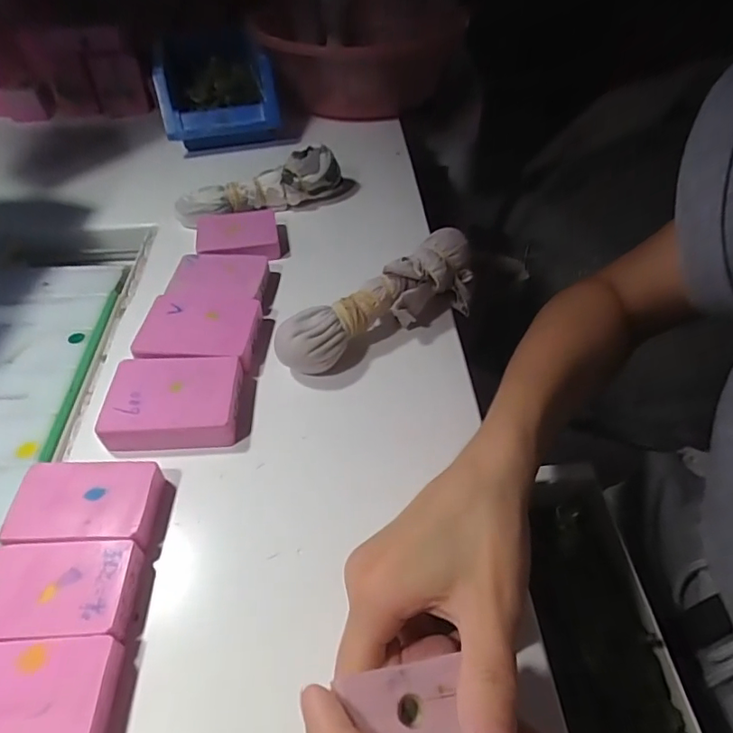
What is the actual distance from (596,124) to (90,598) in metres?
0.970

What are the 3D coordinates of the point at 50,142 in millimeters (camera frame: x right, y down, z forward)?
(-367, -260, 594)

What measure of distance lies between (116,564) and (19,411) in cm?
14.1

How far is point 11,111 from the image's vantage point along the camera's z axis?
25.35 inches

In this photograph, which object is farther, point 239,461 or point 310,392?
point 310,392

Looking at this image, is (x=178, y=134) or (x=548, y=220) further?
(x=548, y=220)

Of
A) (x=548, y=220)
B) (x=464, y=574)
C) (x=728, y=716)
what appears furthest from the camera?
(x=548, y=220)

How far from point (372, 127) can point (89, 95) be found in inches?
13.78

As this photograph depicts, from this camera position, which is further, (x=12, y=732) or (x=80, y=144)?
(x=80, y=144)

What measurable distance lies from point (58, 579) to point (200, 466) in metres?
0.089

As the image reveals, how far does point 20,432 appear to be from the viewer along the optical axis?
31.0 centimetres

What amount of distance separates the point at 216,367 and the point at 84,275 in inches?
6.76

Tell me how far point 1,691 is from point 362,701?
157mm

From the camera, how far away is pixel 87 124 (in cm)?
62.3

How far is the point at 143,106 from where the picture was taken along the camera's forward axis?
25.34 inches

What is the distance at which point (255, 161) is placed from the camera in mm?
583

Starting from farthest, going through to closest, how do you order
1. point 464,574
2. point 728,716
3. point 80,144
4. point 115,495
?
point 80,144 > point 728,716 > point 115,495 > point 464,574

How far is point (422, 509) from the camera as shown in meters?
0.210

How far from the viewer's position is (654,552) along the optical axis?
0.363m

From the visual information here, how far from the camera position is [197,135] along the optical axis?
541mm

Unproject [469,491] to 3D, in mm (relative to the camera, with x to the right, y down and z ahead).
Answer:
(43, 52, 211)

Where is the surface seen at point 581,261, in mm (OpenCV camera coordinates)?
(423, -207, 1005)

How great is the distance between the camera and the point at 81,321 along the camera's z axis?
37.7 cm
